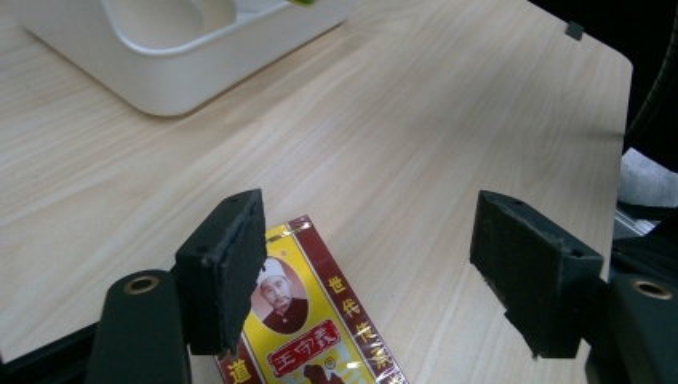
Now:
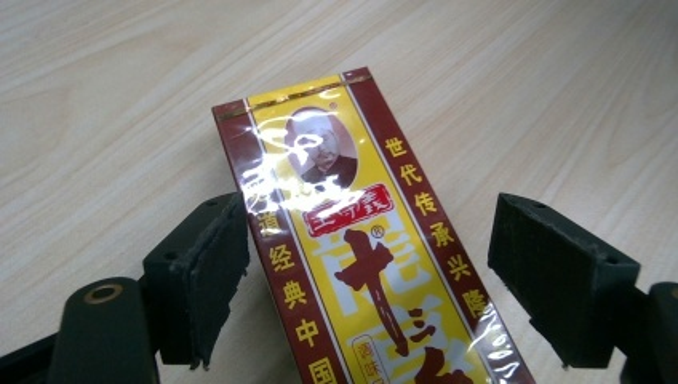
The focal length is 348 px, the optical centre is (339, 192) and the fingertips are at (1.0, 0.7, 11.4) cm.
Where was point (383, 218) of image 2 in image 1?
[333, 350]
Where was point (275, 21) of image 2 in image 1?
[222, 166]
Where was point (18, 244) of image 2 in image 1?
out of view
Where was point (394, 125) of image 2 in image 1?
[334, 265]
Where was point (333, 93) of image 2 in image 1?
[282, 242]
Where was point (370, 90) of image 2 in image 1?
[311, 236]
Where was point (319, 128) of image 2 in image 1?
[273, 275]
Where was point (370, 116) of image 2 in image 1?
[314, 259]
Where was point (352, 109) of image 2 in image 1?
[299, 254]
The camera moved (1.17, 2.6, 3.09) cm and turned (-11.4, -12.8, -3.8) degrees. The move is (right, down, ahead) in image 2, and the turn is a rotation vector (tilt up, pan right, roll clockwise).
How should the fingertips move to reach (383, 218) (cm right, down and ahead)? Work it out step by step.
Same point in image 1: (333, 350)
Lens distortion: small
With the camera's turn undone = (333, 350) rotated by (11.4, 12.8, 3.8) degrees = (402, 276)
Disparity in y = 276 − 218 = 58 px
Pixels from centre = 276 − 192 = 84 px
Depth = (focal length × move down − pixels from centre × move ahead) / disparity = (348 × 2.6 − 84 × 3.09) / 58 = (904.8 − 259.56) / 58 = 645.24 / 58 = 11.1 cm
Right of the camera = (x − centre x) × depth / focal length = (383 − 339) × 11.1 / 348 = 1.4 cm
Down from the camera = (y − centre y) × depth / focal length = (218 − 192) × 11.1 / 348 = 0.8 cm
Offset = (right, down, depth) − fingertips = (1.4, 0.8, 11.1) − (1.0, 0.7, 11.4) = (0.4, 0.1, -0.3) cm
Between the fingers? yes
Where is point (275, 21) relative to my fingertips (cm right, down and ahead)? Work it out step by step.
Same point in image 1: (222, 166)
Lens distortion: small
With the camera's turn undone = (222, 166) rotated by (11.4, 12.8, 3.8) degrees = (305, 92)
Disparity in y = 92 − 21 = 71 px
Pixels from centre = 92 − 192 = -100 px
Depth = (focal length × move down − pixels from centre × move ahead) / disparity = (348 × 2.6 − (-100) × 3.09) / 71 = (904.8 − (-309)) / 71 = 1213.8 / 71 = 17.1 cm
Right of the camera = (x − centre x) × depth / focal length = (275 − 339) × 17.1 / 348 = -3.1 cm
Down from the camera = (y − centre y) × depth / focal length = (21 − 192) × 17.1 / 348 = -8.4 cm
Offset = (right, down, depth) − fingertips = (-3.1, -8.4, 17.1) − (1.0, 0.7, 11.4) = (-4.1, -9.1, 5.7) cm
Between the fingers? no
